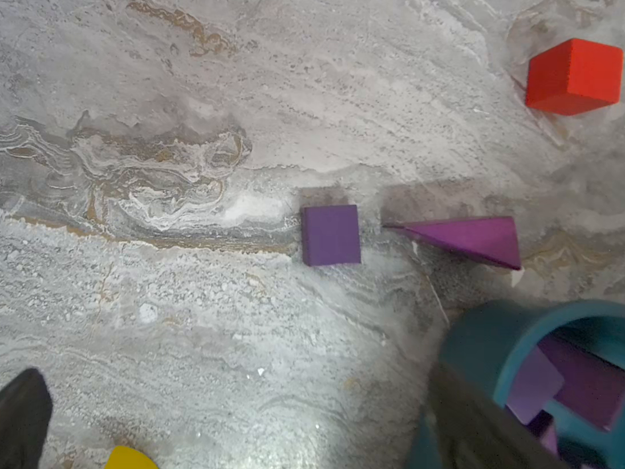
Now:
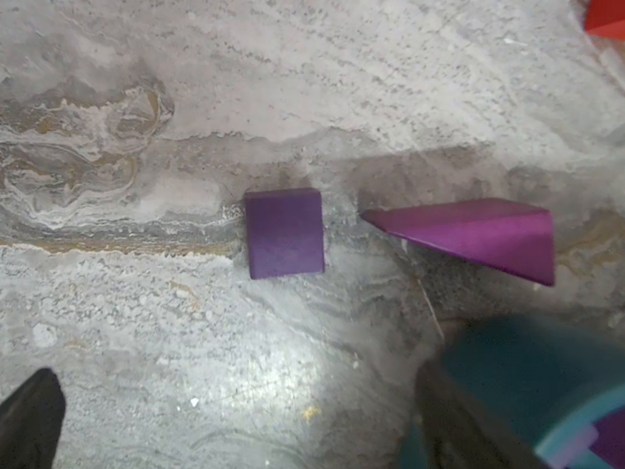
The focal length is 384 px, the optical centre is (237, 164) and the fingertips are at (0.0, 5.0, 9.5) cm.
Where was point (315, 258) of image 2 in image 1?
[353, 252]
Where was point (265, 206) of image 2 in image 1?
[316, 215]
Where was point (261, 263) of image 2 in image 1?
[315, 255]
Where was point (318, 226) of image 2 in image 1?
[355, 231]
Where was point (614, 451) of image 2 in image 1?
[573, 398]
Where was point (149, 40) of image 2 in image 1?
[236, 102]
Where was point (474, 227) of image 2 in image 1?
[463, 226]
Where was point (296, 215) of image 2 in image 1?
[339, 222]
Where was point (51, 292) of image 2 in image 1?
[156, 278]
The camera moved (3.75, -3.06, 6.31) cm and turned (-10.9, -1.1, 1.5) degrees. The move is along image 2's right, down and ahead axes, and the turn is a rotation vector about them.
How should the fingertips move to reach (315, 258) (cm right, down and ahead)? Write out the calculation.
Match in image 1: (353, 252)
Lens distortion: small
Without the rotation = (353, 252) rotated by (10.9, 1.1, -1.5) degrees = (359, 175)
Shift in y = 175 − 258 = -83 px
Pixels from centre = 175 − 164 = 11 px
Depth = (focal length × move down − pixels from centre × move ahead) ÷ shift = (384 × (-3.06) − 11 × 6.31) ÷ (-83) = (-1175.04 − 69.41) ÷ (-83) = -1244.45 ÷ (-83) = 15.0 cm
Right of the camera ≈ 3.0 cm
Down from the camera ≈ 3.4 cm
Offset = (right, down, depth) − fingertips = (3.0, 3.4, 15.0) − (0.0, 5.0, 9.5) = (3.0, -1.6, 5.5) cm
If I closed now, would that point be between the fingertips? no
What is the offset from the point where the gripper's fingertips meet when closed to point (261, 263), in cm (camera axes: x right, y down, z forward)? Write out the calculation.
Match in image 1: (315, 255)
Lens distortion: small
Without the rotation = (315, 255) rotated by (10.9, 1.1, -1.5) degrees = (322, 178)
Shift in y = 178 − 263 = -85 px
Pixels from centre = 178 − 164 = 14 px
Depth = (focal length × move down − pixels from centre × move ahead) ÷ shift = (384 × (-3.06) − 14 × 6.31) ÷ (-85) = (-1175.04 − 88.34) ÷ (-85) = -1263.38 ÷ (-85) = 14.9 cm
Right of the camera ≈ 0.9 cm
Down from the camera ≈ 3.6 cm
Offset = (right, down, depth) − fingertips = (0.9, 3.6, 14.9) − (0.0, 5.0, 9.5) = (0.9, -1.4, 5.4) cm
If I closed now, would that point be between the fingertips? no
